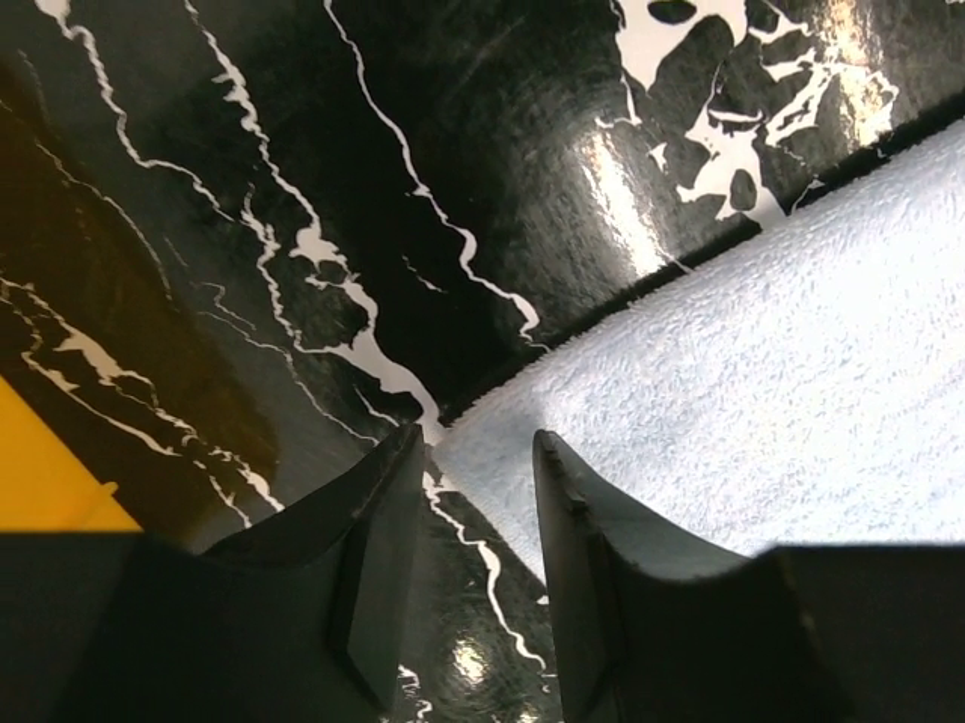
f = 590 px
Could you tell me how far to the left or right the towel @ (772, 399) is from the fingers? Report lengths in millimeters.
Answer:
Right 79 mm.
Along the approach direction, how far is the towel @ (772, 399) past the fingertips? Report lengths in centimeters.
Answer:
1.4 cm.
